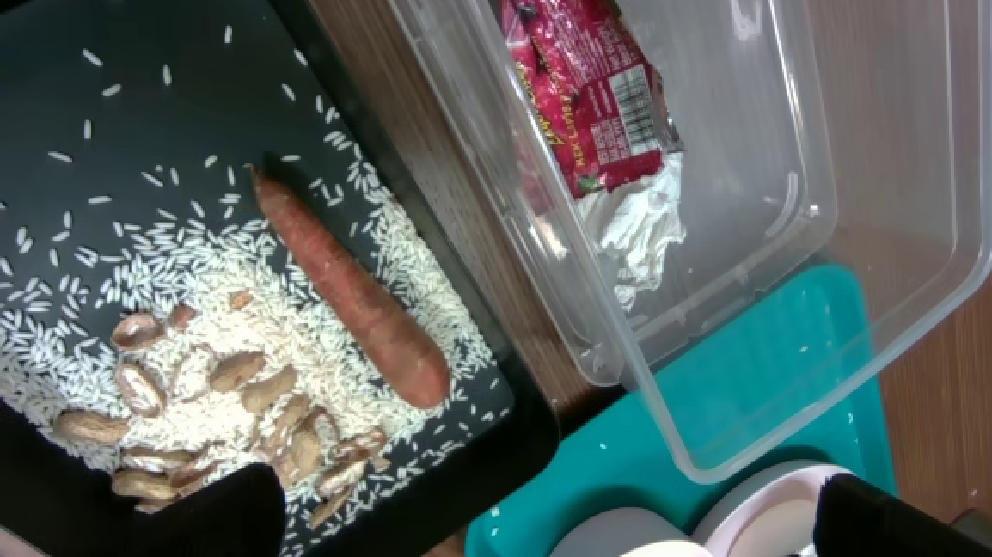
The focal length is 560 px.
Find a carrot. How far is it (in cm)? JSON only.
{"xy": [396, 341], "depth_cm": 24.4}
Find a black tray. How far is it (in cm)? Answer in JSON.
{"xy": [62, 511], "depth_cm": 22.7}
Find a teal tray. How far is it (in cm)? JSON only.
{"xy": [612, 470], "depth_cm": 35.5}
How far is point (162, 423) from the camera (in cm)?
23.6
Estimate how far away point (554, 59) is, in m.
0.218
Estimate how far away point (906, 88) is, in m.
0.257
